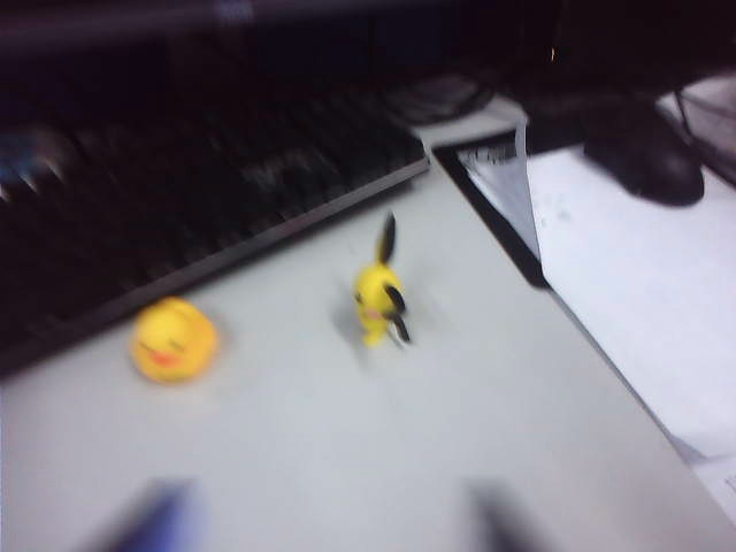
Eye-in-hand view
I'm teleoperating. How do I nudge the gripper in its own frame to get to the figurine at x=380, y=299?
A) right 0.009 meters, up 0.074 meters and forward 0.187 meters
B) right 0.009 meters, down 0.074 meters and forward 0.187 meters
B

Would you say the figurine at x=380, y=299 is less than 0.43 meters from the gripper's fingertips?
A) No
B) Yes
B

